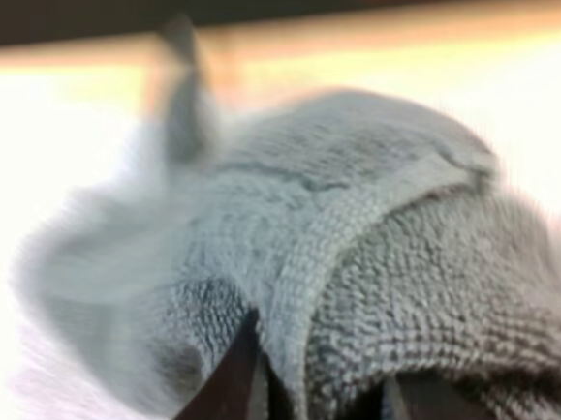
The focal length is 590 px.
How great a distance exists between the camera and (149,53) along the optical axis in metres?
0.397

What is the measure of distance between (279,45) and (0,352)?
249 mm

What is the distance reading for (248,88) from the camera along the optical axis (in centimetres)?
37.2

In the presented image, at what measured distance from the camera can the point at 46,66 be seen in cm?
41.0

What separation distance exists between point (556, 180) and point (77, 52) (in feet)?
1.029

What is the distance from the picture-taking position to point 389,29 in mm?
371

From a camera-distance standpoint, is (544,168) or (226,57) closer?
(544,168)

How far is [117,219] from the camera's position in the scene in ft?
1.192

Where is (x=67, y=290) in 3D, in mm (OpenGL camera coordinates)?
(-127, -48, -353)

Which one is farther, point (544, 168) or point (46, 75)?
point (46, 75)

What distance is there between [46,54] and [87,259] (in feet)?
0.511

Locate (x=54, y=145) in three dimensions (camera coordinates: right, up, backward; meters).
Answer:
(-0.143, 0.041, -0.380)

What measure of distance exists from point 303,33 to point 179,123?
9.8 centimetres

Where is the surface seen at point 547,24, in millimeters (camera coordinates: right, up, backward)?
(157, 109, -352)

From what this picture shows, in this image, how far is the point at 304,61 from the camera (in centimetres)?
37.2

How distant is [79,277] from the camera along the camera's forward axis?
352 mm

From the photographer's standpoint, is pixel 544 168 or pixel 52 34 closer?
pixel 544 168

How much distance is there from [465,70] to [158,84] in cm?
19.2

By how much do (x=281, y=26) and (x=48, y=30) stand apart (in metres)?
0.167

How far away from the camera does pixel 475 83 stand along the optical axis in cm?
34.4

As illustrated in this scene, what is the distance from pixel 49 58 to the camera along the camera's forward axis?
1.353ft
